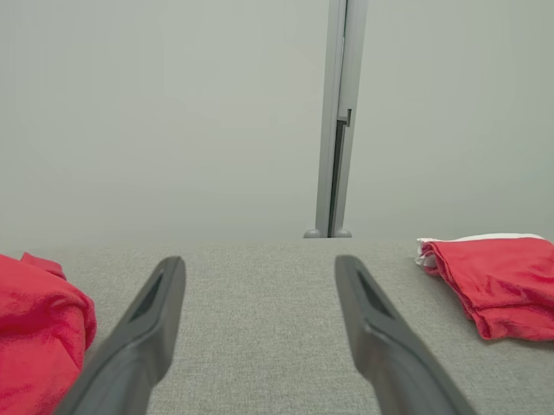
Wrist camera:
<question>At what distance from the camera does the surface at (327, 109) appear? I need it in metres. Just the number.</question>
<answer>0.780</answer>
<question>The surface at (234, 363) and the surface at (180, 176): which one is nearer to the camera?</question>
<answer>surface at (234, 363)</answer>
<question>Looking at this photo, what's the depth of the surface at (295, 379)? I need it in metres. Just the number.</question>
<answer>0.261</answer>
<question>Out of the surface at (118, 402) and the surface at (285, 69), which one is the farther away?</question>
<answer>surface at (285, 69)</answer>
<question>Camera distance of the surface at (371, 312)? I need it in metres. Just the number.</question>
<answer>0.082</answer>
<question>Could you work out the distance between the surface at (118, 402) and the surface at (285, 69)? I need it in metres. Just the number.</question>
<answer>0.747</answer>
